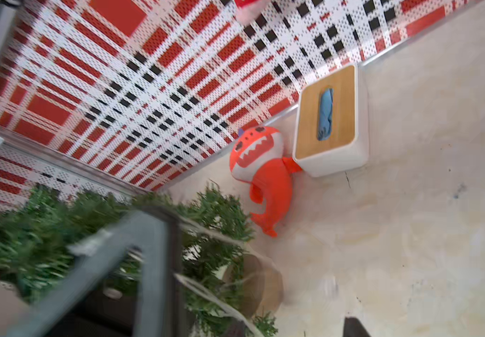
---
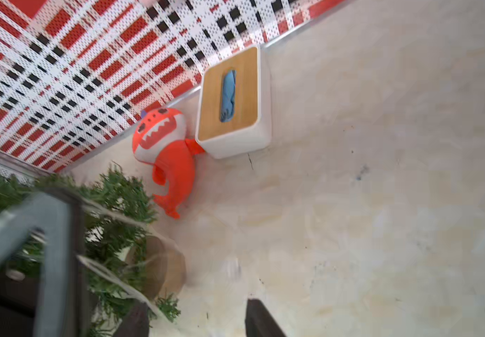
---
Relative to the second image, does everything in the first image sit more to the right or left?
Right.

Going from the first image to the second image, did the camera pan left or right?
Right.

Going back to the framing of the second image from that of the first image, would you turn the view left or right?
Right.

